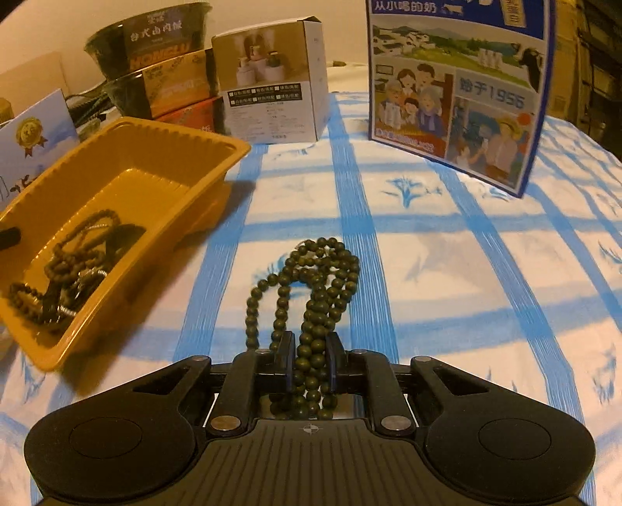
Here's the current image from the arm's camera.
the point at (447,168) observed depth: 31 centimeters
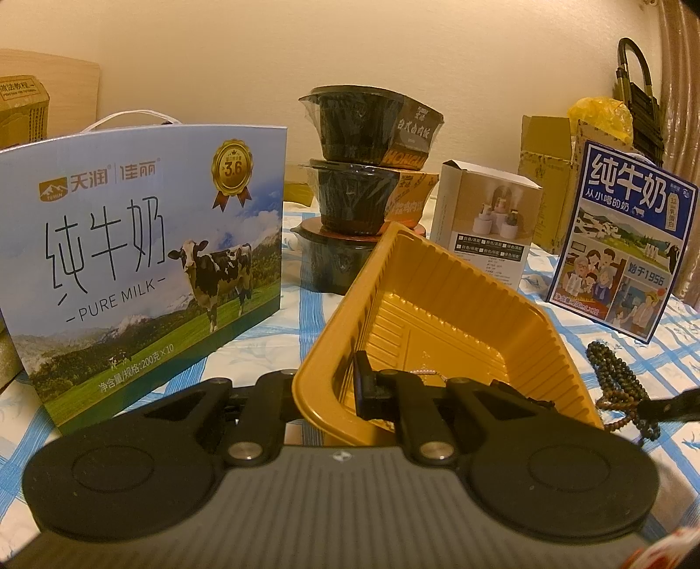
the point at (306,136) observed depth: 109 centimeters
